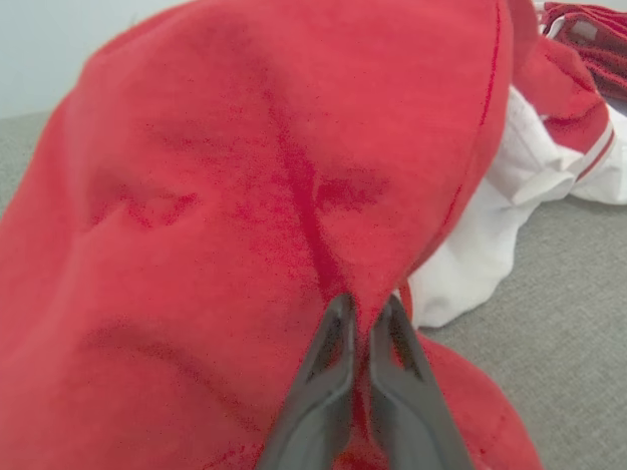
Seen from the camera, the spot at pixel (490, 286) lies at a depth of 7.0 in.
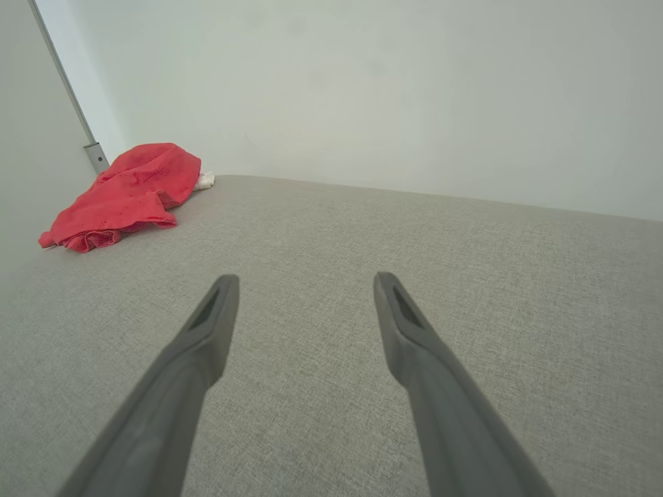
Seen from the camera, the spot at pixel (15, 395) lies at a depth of 8.9 in.
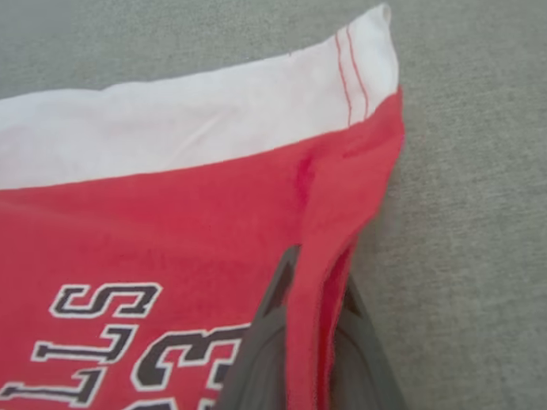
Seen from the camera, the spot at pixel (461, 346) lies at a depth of 3.4 in.
